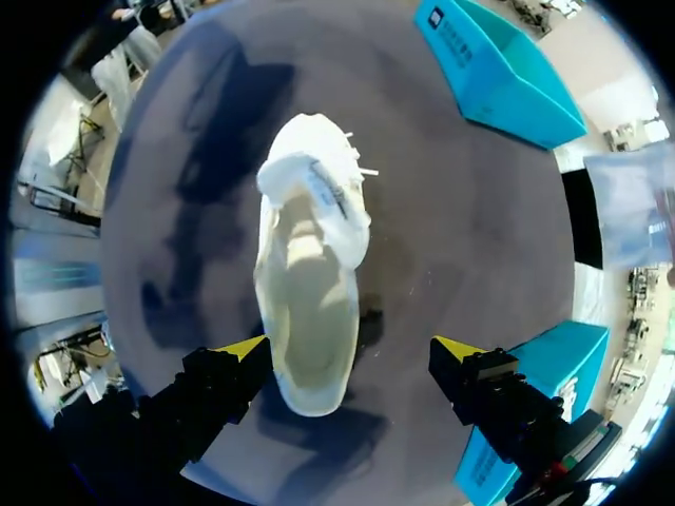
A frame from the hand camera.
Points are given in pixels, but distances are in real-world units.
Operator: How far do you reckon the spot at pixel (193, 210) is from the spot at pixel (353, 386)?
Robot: roughly 12.0 in
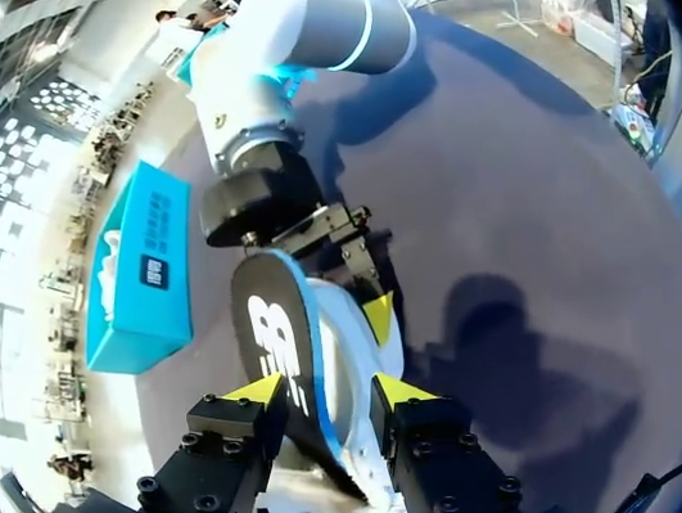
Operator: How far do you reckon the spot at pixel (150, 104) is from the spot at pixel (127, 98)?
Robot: roughly 32.8 in
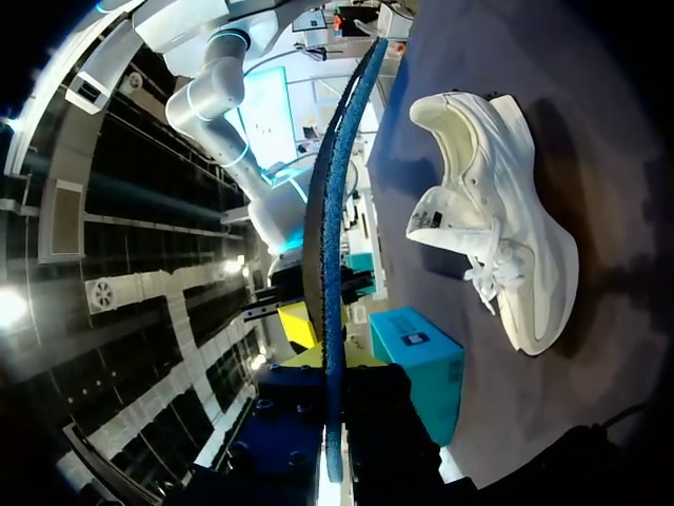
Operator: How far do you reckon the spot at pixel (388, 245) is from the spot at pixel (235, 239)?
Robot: roughly 274.3 in
